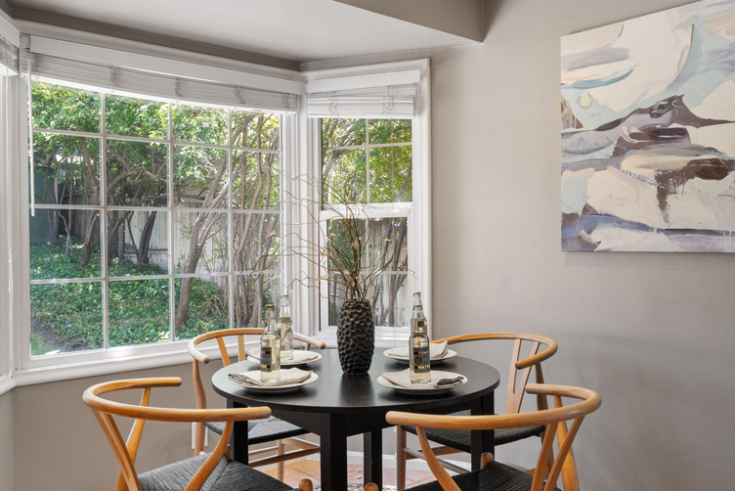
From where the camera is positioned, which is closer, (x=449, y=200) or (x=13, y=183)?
(x=13, y=183)

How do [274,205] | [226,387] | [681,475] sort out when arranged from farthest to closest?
[274,205] → [681,475] → [226,387]

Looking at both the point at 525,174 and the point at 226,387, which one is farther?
the point at 525,174

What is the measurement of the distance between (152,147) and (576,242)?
82.3 inches

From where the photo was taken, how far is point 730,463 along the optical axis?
2.46 metres

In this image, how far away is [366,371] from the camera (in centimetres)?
223

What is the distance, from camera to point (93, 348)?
3076 mm

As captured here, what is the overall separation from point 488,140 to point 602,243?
0.79m

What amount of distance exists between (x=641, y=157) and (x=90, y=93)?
248 centimetres

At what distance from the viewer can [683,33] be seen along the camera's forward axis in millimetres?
2530

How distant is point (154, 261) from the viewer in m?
3.29

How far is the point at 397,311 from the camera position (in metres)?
3.59

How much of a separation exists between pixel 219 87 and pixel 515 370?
207 centimetres

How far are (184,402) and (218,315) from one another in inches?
20.2

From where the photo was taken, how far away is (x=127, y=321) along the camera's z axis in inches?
126

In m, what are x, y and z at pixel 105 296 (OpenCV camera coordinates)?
(-1.24, 0.24, 3.10)

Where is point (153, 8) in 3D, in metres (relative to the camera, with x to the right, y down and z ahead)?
(-0.92, -1.02, 2.81)

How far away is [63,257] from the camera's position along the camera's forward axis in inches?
117

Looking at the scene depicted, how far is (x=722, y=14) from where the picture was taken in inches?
95.4

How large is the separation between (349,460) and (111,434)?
2.06m

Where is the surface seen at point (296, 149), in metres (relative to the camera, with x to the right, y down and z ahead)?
(-0.41, -0.56, 3.78)

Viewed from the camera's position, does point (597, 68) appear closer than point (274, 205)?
Yes

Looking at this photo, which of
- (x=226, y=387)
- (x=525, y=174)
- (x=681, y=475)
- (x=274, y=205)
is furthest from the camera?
(x=274, y=205)
